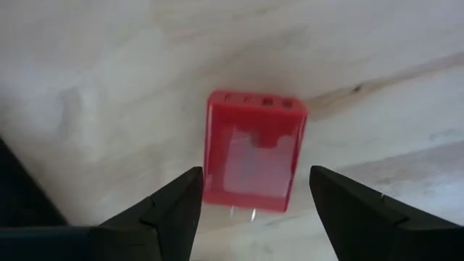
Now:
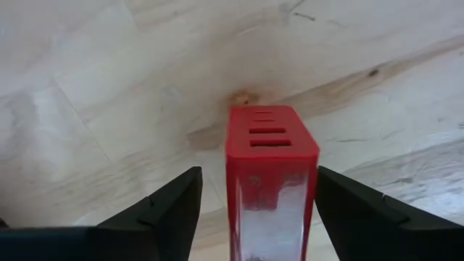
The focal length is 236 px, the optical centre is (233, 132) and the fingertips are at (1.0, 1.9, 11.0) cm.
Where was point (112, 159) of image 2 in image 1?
[139, 147]
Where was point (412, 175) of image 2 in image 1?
[390, 177]
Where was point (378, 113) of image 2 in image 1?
[361, 122]
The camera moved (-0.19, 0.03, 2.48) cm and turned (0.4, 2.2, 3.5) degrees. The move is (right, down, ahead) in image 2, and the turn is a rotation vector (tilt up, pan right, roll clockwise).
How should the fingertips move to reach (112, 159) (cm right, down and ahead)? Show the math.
Same point in image 1: (139, 147)
Lens distortion: small
Without the rotation = (139, 147) rotated by (-0.4, -2.2, -3.5) degrees = (129, 155)
Disparity in x = 129 - 112 = 17 px
Pixels from centre = 129 - 233 = -104 px
Depth = (focal length · move right - pixels from centre · move ahead) / disparity = (236 · (-0.19) - (-104) · 2.48) / 17 = (-44.84 - (-257.92)) / 17 = 213.08 / 17 = 12.5 cm
Right of the camera = (x - centre x) · depth / focal length = (112 - 233) · 12.5 / 236 = -6.4 cm
Down from the camera = (y - centre y) · depth / focal length = (159 - 132) · 12.5 / 236 = 1.4 cm
Offset = (right, down, depth) - fingertips = (-6.4, 1.4, 12.5) - (1.0, 1.9, 11.0) = (-7.4, -0.5, 1.5) cm
Is that point where the fingertips would close? no
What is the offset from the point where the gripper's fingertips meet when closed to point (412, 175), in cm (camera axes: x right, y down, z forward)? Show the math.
Same point in image 1: (390, 177)
Lens distortion: small
Without the rotation = (390, 177) rotated by (-0.4, -2.2, -3.5) degrees = (380, 168)
Disparity in x = 380 - 412 = -32 px
Pixels from centre = 380 - 233 = 147 px
Depth = (focal length · move right - pixels from centre · move ahead) / disparity = (236 · (-0.19) - 147 · 2.48) / (-32) = (-44.84 - 364.56) / (-32) = -409.4 / (-32) = 12.8 cm
Right of the camera ≈ 9.9 cm
Down from the camera ≈ 2.3 cm
Offset = (right, down, depth) - fingertips = (9.9, 2.3, 12.8) - (1.0, 1.9, 11.0) = (8.9, 0.4, 1.8) cm
Is that point where the fingertips would close? no
